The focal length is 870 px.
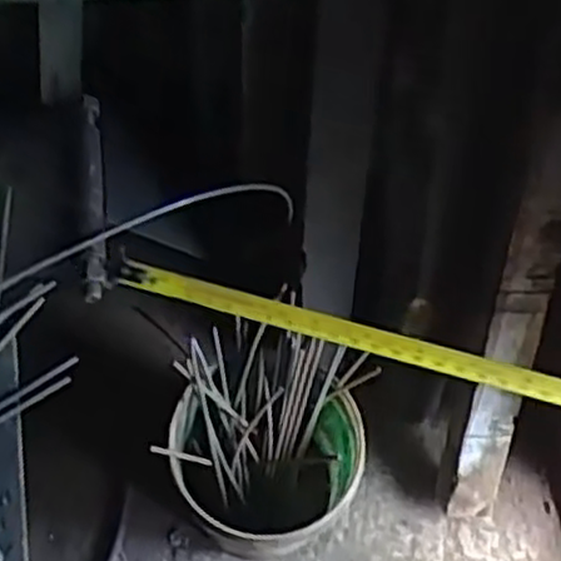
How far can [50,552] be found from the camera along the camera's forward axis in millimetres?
983

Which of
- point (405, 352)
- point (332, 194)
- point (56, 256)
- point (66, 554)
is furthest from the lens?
point (66, 554)

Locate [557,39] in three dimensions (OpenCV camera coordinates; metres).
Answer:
(0.229, -0.199, 0.720)

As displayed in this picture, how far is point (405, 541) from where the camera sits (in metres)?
1.01

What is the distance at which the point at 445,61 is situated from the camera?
76.6 cm

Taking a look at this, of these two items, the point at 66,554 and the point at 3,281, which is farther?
the point at 66,554

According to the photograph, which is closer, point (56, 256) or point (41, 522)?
point (56, 256)

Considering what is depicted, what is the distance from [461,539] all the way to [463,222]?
386mm

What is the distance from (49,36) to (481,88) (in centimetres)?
45.8

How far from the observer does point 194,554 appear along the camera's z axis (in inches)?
39.21

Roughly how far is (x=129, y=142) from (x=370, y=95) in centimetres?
31.9

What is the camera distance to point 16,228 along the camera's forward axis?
73.4 centimetres

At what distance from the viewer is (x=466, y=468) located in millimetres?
970

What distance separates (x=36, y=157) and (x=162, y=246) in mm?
246

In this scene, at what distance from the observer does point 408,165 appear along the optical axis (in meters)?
0.84

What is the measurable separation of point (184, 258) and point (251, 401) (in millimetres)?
196

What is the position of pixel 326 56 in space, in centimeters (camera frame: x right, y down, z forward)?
(4.0, -19.6, 75.7)

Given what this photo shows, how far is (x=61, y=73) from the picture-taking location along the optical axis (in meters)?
0.95

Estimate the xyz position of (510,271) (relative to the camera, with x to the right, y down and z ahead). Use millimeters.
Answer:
(219, -9, 835)

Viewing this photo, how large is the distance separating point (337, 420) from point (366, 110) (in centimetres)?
35.5

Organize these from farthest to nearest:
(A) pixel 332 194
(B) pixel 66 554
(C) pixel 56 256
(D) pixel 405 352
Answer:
1. (B) pixel 66 554
2. (A) pixel 332 194
3. (C) pixel 56 256
4. (D) pixel 405 352

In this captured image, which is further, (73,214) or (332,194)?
(332,194)

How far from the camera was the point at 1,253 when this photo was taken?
72.8 centimetres
